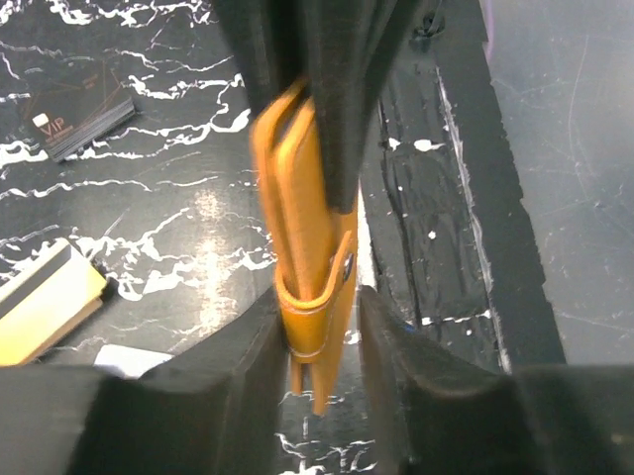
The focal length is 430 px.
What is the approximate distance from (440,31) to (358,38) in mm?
424

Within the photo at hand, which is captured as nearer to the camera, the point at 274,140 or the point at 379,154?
the point at 274,140

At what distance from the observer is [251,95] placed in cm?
9.9

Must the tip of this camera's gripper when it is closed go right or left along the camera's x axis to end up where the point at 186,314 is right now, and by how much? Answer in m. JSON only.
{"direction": "left", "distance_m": 0.109}

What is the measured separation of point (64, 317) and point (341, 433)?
232 millimetres

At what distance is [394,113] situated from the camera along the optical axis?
0.423 m

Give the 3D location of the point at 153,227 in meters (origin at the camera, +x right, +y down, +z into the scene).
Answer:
(-0.142, -0.009, 0.375)

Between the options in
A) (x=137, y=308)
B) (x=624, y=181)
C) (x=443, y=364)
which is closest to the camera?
(x=443, y=364)

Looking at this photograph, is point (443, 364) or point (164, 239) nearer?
point (443, 364)

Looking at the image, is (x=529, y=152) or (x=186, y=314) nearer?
(x=186, y=314)

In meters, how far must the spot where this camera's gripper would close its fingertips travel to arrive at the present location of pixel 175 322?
0.239

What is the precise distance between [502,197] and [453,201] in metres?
0.047

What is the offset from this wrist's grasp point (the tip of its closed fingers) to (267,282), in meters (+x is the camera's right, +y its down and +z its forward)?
(-0.043, 0.019, 0.216)

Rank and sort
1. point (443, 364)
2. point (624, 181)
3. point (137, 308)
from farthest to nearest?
1. point (624, 181)
2. point (137, 308)
3. point (443, 364)

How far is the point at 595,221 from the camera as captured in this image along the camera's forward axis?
39.5cm

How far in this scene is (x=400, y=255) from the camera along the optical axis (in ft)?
1.254

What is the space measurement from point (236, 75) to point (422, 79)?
0.615 feet

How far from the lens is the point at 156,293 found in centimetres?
35.8

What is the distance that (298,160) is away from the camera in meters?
0.092

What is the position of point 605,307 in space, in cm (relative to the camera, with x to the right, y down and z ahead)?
(25.8, 6.2, 37.1)

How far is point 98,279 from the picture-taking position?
34.0 centimetres

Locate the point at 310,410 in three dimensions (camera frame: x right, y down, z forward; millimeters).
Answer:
(-5, 137, 337)

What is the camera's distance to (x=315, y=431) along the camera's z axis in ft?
1.091

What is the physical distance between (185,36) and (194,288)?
25.9 cm

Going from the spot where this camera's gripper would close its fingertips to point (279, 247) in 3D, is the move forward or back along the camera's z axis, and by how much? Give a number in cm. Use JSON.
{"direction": "back", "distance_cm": 4.9}

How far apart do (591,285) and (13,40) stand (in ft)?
1.955

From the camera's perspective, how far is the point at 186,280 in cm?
36.2
